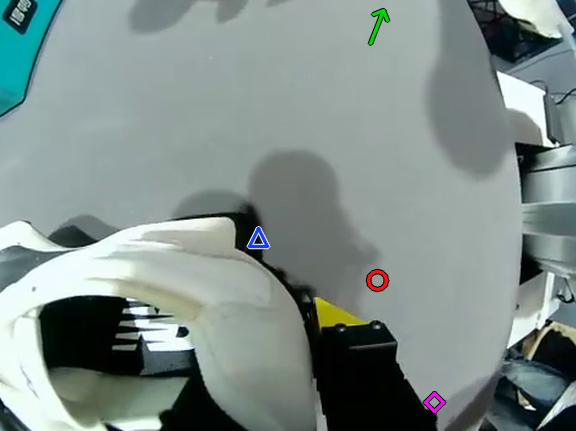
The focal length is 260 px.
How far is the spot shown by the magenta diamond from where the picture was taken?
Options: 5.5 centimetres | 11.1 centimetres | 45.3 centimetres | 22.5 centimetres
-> 22.5 centimetres
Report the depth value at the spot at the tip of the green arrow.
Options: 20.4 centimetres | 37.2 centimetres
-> 20.4 centimetres
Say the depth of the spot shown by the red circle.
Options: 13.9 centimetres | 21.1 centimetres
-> 21.1 centimetres
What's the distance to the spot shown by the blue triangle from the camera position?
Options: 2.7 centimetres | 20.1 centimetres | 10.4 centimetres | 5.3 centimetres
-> 20.1 centimetres
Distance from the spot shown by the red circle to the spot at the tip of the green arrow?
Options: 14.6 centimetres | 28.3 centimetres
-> 28.3 centimetres
